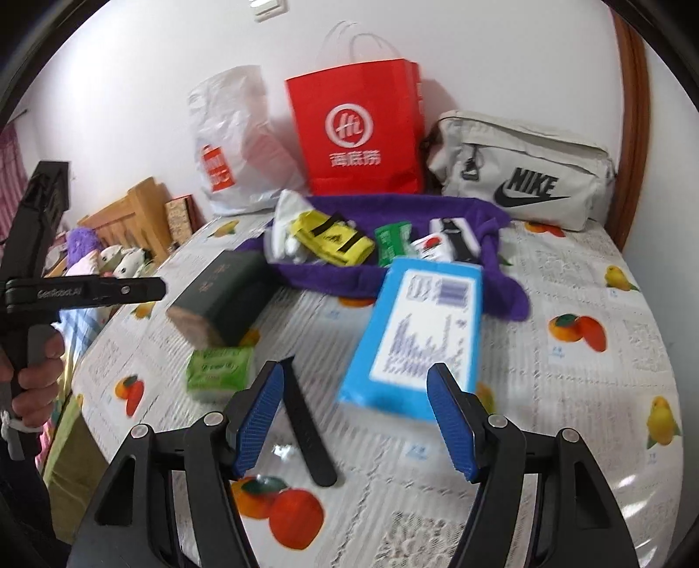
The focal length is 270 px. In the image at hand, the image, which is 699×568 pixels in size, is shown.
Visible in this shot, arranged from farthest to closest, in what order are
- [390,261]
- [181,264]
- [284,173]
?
[284,173]
[181,264]
[390,261]

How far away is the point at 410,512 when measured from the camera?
0.144 meters

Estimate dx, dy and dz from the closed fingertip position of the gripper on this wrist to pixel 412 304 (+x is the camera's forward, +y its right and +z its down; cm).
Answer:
(8.2, 4.5, -3.1)

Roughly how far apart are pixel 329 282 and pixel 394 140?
0.950 feet

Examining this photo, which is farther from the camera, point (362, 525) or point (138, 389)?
point (138, 389)

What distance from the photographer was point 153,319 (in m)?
0.336

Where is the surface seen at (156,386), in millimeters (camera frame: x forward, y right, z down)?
(245, -238, 106)

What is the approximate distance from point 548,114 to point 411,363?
578 millimetres

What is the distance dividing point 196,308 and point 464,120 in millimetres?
472

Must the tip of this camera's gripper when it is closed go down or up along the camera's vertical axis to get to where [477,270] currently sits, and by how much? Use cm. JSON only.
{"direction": "up", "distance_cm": 6.1}

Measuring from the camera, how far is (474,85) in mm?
372

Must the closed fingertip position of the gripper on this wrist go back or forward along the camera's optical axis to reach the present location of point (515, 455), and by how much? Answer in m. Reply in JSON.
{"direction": "back", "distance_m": 0.075}

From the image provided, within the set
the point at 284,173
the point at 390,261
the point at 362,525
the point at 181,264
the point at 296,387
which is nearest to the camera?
the point at 362,525

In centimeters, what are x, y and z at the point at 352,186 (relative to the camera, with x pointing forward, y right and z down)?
(49.4, -0.6, -21.5)

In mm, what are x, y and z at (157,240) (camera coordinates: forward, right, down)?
(833, -777, -223)

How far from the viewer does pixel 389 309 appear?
21.3cm

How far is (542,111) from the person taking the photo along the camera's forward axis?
1.143 ft

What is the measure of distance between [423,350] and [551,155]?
41.2 centimetres

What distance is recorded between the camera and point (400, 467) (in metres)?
0.171

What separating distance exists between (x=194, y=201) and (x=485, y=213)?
91.8 cm

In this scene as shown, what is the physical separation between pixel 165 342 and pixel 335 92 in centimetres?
48.0

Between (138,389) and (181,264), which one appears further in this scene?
(181,264)

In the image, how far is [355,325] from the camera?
11.16 inches

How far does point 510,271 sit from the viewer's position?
1.019 feet

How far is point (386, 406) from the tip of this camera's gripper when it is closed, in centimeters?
4.4

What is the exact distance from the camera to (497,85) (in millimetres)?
353

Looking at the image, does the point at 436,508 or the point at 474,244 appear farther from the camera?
the point at 474,244
